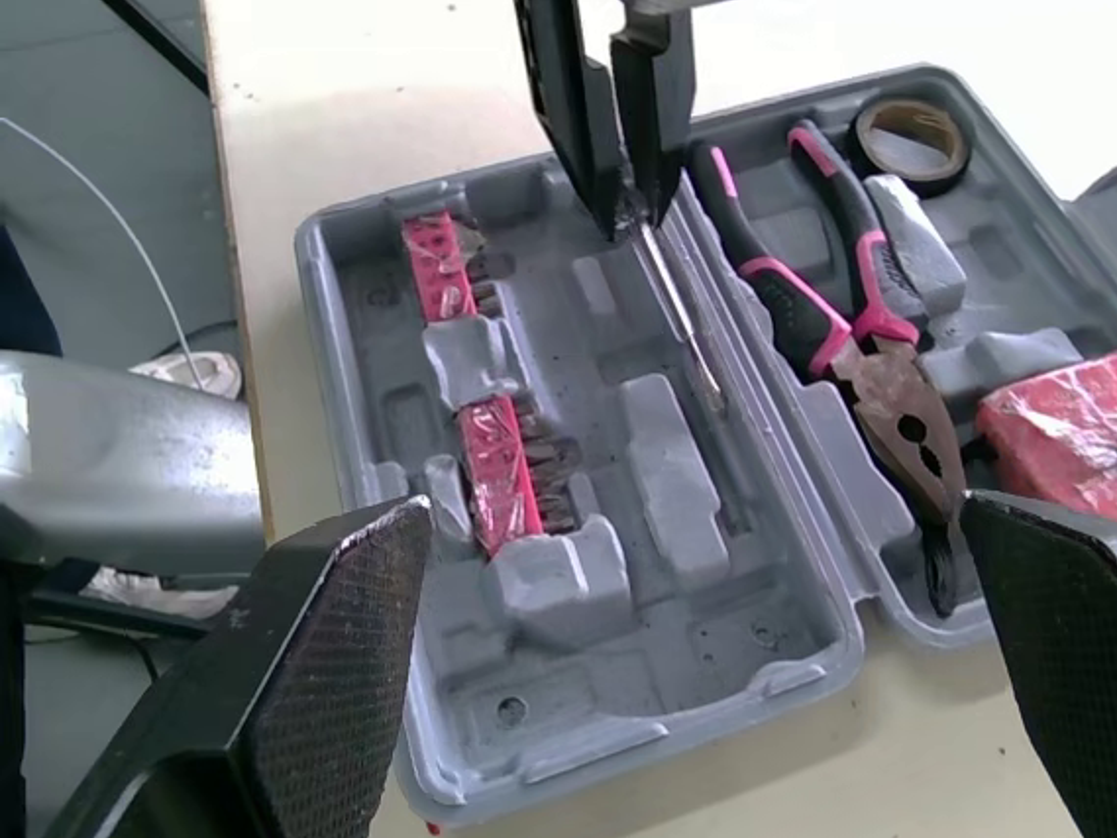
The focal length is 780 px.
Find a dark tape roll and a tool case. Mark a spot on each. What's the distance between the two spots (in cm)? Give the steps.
Dark tape roll: at (923, 126), depth ≈ 28.4 cm
Tool case: at (709, 587), depth ≈ 20.8 cm
Gap in the image plane ≈ 18.1 cm
Depth gap = 28.4 − 20.8 = 7.6 cm
Total distance = √(gap in the image plane² + depth gap²) = √(18.1² + 7.6²) = 19.6 cm
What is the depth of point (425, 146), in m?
0.300
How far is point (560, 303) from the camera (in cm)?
25.6
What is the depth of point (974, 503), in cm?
9.8
